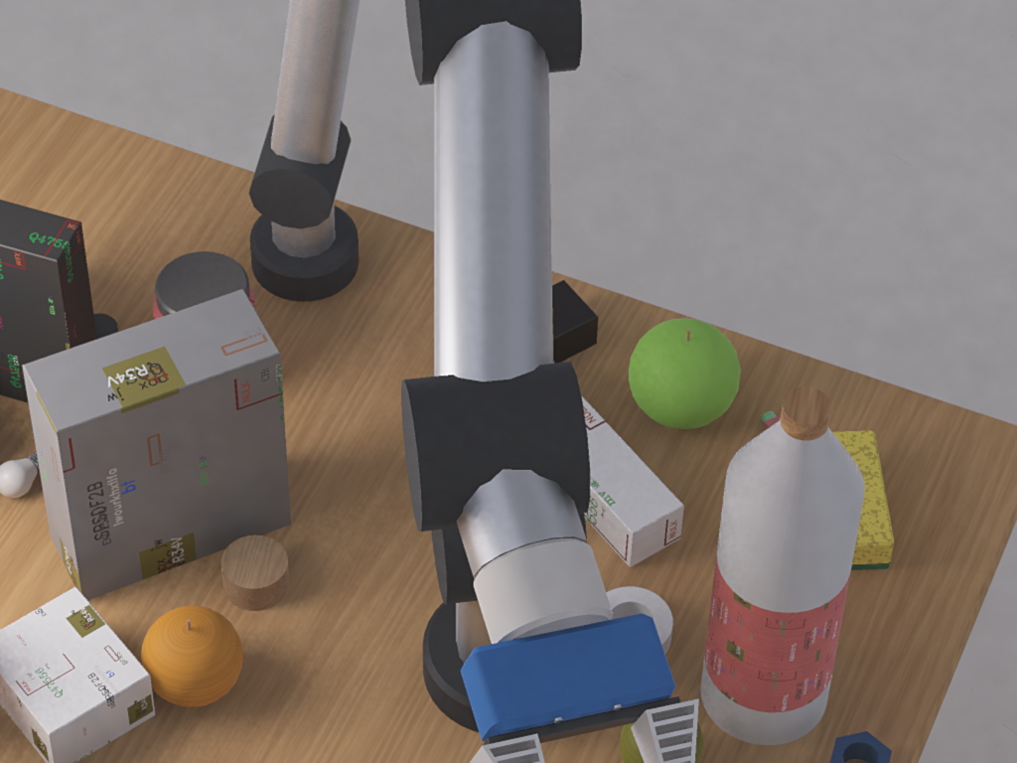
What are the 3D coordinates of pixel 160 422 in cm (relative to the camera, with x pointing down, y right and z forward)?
(2.8, -23.4, 198.8)

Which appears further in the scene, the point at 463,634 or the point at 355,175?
the point at 355,175

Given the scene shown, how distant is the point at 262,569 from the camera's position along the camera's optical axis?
6.825 ft

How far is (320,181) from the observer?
2180 millimetres

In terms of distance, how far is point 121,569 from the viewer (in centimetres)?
208.5

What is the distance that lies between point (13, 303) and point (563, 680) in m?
0.711

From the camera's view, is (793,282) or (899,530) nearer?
(899,530)

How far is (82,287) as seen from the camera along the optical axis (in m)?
2.131

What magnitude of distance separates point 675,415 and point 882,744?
30.2 centimetres

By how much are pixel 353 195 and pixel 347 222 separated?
1169 mm

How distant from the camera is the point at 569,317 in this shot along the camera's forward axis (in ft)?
7.315

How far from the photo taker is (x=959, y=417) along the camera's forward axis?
7.271 feet

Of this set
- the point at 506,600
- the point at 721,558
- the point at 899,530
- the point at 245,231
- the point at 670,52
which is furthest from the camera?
the point at 670,52

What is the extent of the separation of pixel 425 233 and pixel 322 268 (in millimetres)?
110

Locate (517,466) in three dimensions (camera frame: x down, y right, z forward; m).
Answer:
(0.046, 0.005, 1.591)

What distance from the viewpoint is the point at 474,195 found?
1.647 m

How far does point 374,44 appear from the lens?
11.858ft
